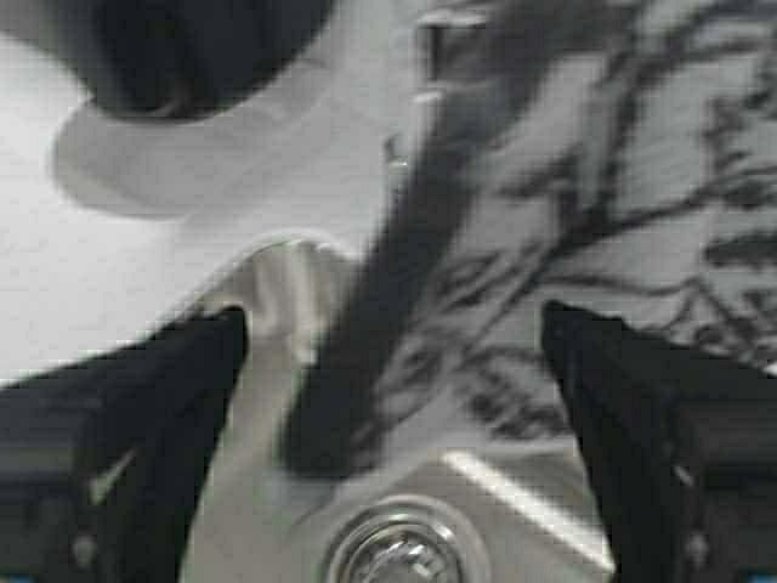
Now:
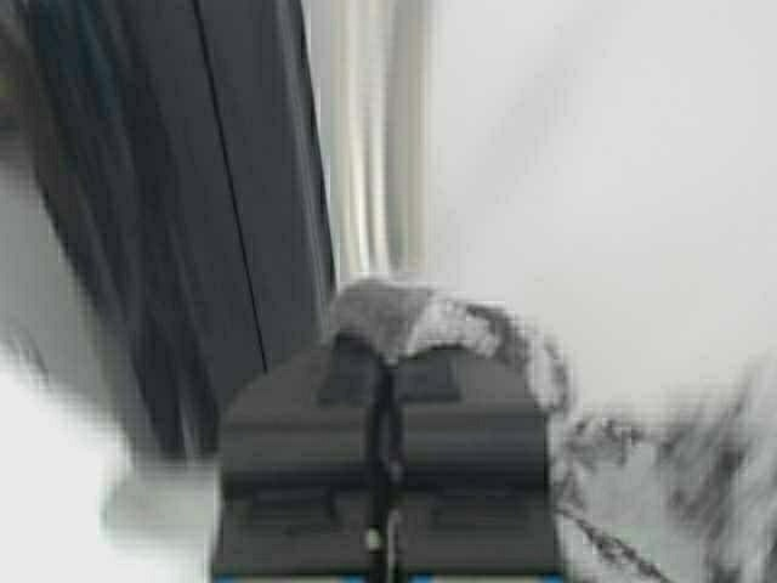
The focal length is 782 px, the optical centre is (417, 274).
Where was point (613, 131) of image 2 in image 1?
out of view
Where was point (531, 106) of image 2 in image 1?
out of view
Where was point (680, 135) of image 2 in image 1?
out of view
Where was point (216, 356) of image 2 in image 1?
out of view
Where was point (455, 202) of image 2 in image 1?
out of view
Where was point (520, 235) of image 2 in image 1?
out of view
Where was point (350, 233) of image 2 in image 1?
out of view
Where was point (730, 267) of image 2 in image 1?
out of view
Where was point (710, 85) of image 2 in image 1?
out of view
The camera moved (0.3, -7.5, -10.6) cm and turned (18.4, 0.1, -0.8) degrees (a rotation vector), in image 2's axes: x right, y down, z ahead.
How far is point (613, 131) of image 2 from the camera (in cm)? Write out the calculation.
Same point in image 1: out of view, so can't triangulate
Depth ≈ 32.8 cm
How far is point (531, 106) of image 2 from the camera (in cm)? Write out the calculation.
Same point in image 1: out of view, so can't triangulate
Depth ≈ 34.9 cm
